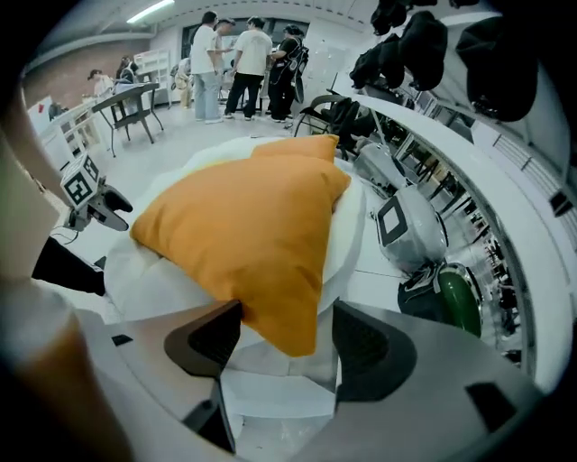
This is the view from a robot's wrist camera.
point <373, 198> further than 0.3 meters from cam Yes
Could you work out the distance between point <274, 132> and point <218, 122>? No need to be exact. It's about 0.81 meters.
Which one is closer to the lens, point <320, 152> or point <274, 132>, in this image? Looks like point <320, 152>.
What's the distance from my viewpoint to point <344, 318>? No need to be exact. Close to 0.07 meters.
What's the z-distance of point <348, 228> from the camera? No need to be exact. Roughly 0.25 meters from the viewpoint.
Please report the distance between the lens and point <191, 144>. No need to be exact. Somewhere near 1.04 meters.
